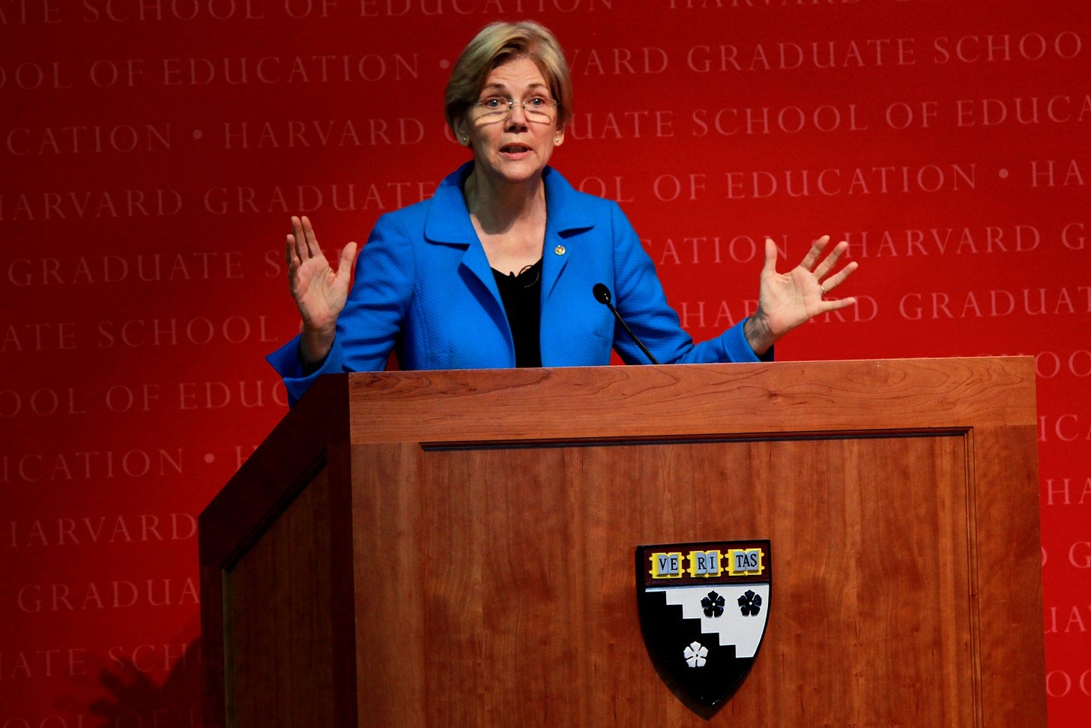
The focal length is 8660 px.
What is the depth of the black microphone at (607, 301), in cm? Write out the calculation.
Edge pixels: (596, 283), (652, 364)
Physical size across the line of sight: about 12.9 cm
Apparent size = sqrt((652 - 596)^2 + (364 - 283)^2) = 98 px
Distance = focal length * physical size / apparent size = 8660 * 12.9 / 98 = 1139.9 cm
